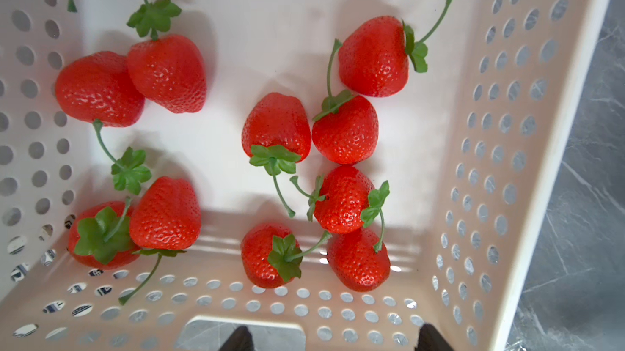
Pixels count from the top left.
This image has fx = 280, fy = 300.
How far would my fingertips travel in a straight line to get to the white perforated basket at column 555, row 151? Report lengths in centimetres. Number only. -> 11.5
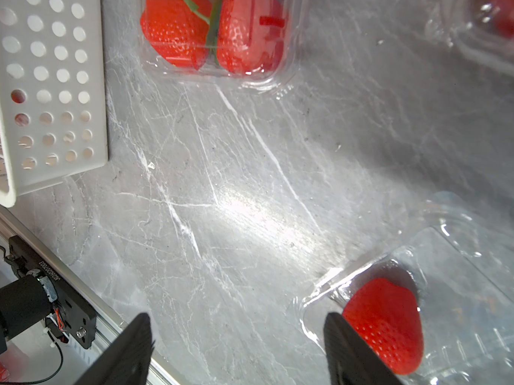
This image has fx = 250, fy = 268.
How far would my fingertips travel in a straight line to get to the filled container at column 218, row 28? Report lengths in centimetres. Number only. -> 12.7
